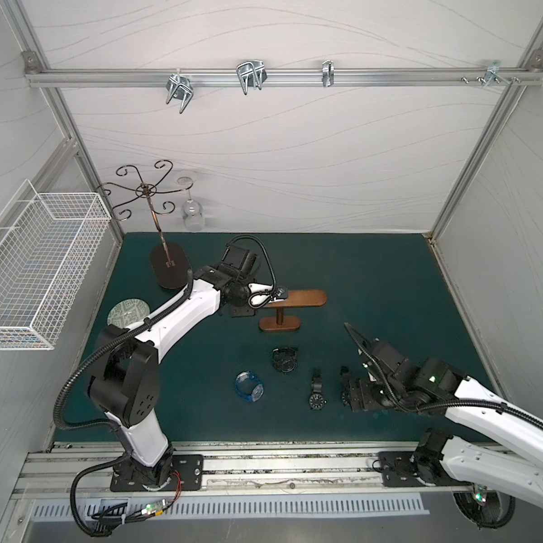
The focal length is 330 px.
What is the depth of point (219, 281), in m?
0.63
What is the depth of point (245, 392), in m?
0.87
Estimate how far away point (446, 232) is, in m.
1.23
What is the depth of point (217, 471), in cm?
76.5
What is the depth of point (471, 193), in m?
1.08
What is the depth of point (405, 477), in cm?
74.9
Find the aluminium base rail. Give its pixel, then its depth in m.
(234, 471), 0.764 m
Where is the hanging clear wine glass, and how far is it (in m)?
(192, 211), 0.996 m
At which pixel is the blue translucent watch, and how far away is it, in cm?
(247, 384), 88.0 cm
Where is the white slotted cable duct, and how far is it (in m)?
(346, 505), 0.715 m
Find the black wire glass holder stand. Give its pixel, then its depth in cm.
(170, 262), 113.4 cm
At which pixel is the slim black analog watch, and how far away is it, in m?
(316, 401), 0.842 m
